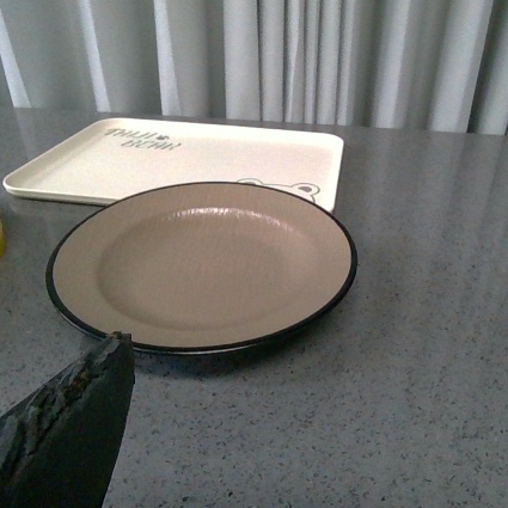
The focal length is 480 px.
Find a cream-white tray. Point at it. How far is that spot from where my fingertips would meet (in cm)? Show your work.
Where the fingertips would meet: pixel (316, 347), depth: about 10.0 cm
Cream-white tray: pixel (117, 159), depth: about 62.9 cm
Ahead = object depth - fingertip depth = 62.9 - 10.0 = 52.9 cm
Right of the fingertips: about -22.2 cm
Down from the fingertips: about -12.9 cm
Straight-line distance = sqrt(ahead^2 + right^2 + down^2) = sqrt(52.9^2 + (-22.2)^2 + (-12.9)^2) = 58.8 cm
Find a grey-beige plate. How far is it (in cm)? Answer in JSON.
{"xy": [197, 267], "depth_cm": 38.0}
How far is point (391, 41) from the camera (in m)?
0.711
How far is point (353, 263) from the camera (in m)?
0.339
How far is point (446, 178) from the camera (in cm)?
59.3
